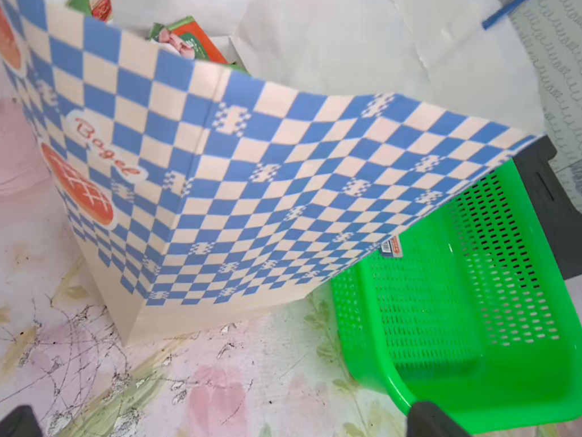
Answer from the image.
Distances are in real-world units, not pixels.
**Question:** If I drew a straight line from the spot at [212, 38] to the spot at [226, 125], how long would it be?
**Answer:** ~318 mm

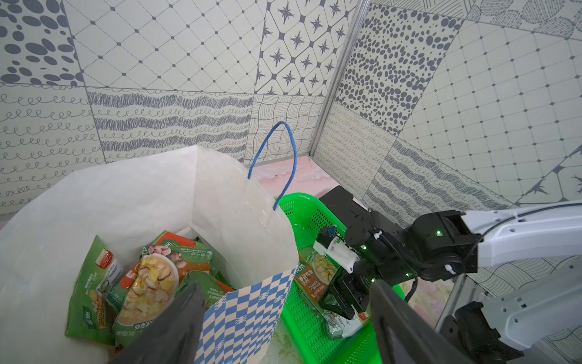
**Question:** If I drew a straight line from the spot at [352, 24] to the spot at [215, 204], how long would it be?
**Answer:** ~807 mm

